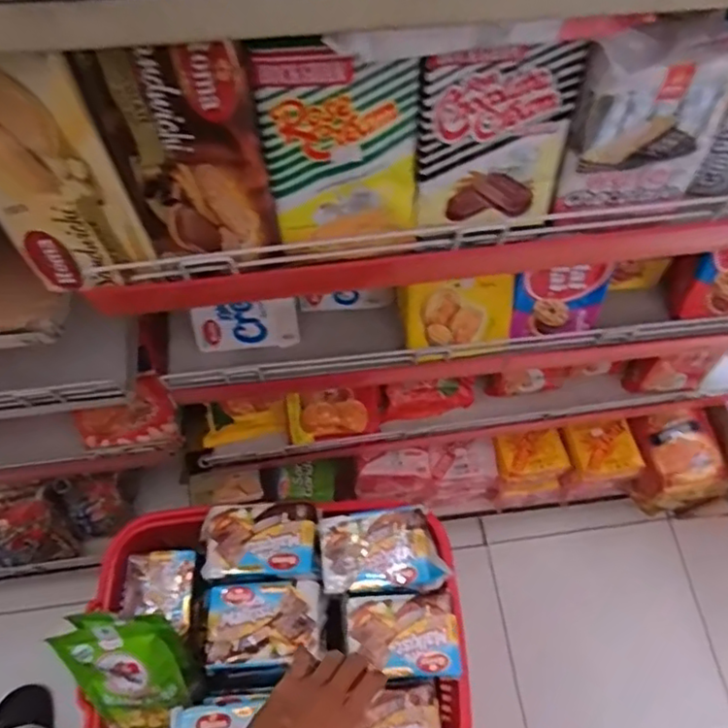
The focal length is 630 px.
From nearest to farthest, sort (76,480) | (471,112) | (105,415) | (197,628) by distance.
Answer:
(471,112) < (197,628) < (105,415) < (76,480)

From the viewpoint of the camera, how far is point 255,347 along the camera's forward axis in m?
0.77

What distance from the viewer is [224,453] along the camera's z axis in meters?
0.96

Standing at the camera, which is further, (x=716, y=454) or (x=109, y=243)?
(x=716, y=454)

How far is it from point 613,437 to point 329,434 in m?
0.54

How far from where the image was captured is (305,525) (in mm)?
684

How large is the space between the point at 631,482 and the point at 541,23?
1.00 meters

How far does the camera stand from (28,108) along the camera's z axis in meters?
0.38

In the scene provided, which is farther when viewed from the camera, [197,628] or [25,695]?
[25,695]

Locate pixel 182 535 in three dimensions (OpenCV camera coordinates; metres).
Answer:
(-0.213, 0.201, 0.736)

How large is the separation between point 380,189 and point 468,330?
299 mm

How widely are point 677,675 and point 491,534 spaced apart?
45.7 centimetres

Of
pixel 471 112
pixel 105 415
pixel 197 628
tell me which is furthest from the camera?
pixel 105 415

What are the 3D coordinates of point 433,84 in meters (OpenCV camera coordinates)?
(0.048, -0.192, 0.431)

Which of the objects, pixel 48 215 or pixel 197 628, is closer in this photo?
pixel 48 215

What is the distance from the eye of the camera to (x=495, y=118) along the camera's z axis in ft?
1.51

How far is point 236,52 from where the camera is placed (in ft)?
1.29

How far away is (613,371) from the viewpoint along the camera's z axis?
3.317ft

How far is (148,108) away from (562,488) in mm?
1015

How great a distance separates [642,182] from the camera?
505 millimetres

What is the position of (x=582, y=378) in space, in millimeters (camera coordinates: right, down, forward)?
(351, 23, 1005)

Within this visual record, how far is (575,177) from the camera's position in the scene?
500 mm

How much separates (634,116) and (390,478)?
724 millimetres
